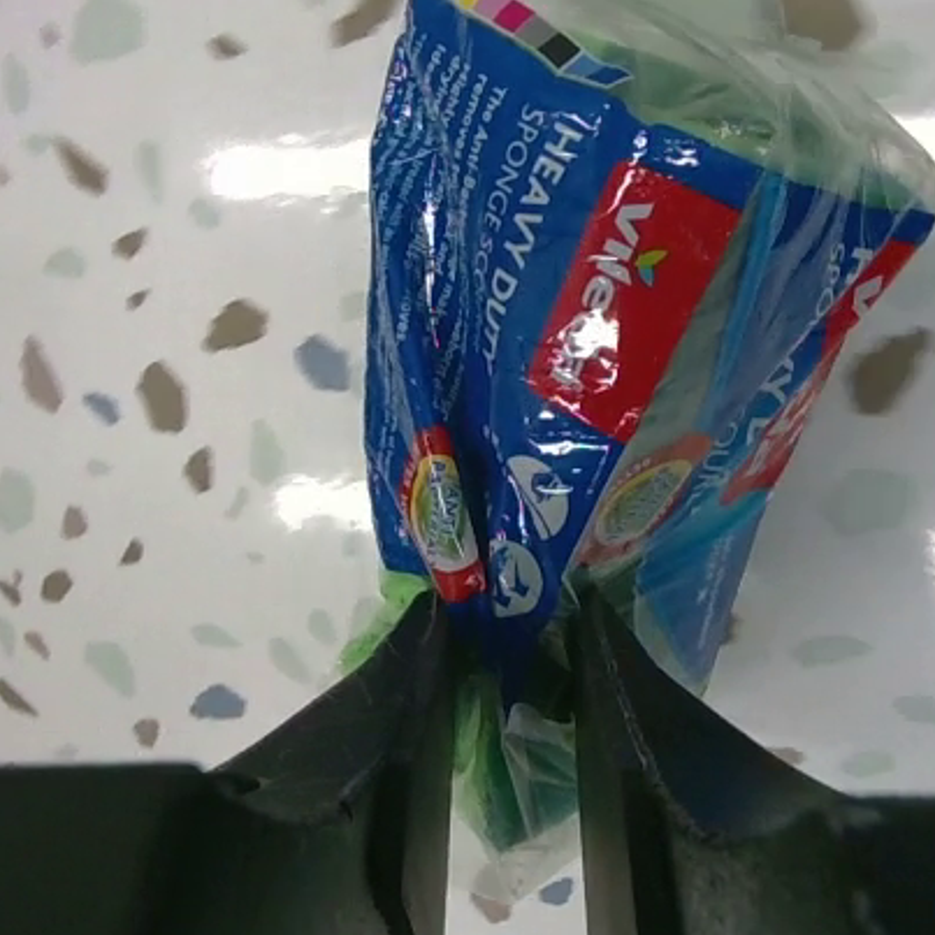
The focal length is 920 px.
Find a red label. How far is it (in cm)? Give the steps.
Position in the image: (657, 237)
Edge pixels: (569, 412), (682, 186)
Span in pixels = √((682 - 569)² + (412 - 186)²) = 253 px
Real span ≈ 2.8 cm
Distance from the camera = focal length · real span / span in pixels = 920 · 2.8 / 253 = 10.2 cm
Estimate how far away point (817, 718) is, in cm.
20.9
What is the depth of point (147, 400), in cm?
24.1
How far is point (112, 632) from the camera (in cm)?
26.7
